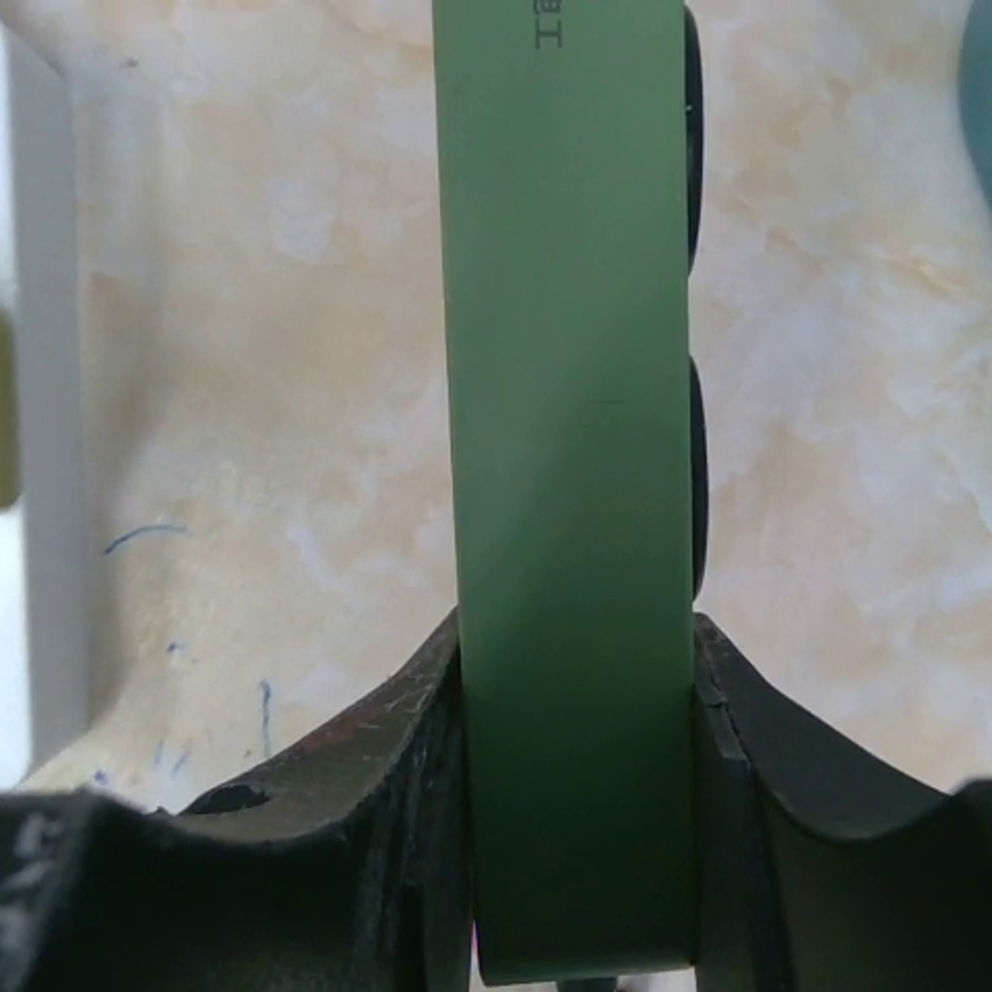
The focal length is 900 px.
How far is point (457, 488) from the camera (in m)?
0.10
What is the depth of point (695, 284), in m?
0.23
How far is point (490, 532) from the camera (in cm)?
10.6
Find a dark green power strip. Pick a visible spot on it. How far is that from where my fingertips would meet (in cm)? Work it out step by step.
Where the fingertips would meet: pixel (592, 625), depth ≈ 14.9 cm
Dark green power strip: pixel (559, 71), depth ≈ 9.9 cm
Forward = object depth - fingertip depth = 9.9 - 14.9 = -5.0 cm
Right of the fingertips ≈ -0.2 cm
Down from the fingertips ≈ -6.9 cm
Straight-line distance = √(forward² + right² + down²) = √((-5.0)² + (-0.2)² + (-6.9)²) = 8.5 cm
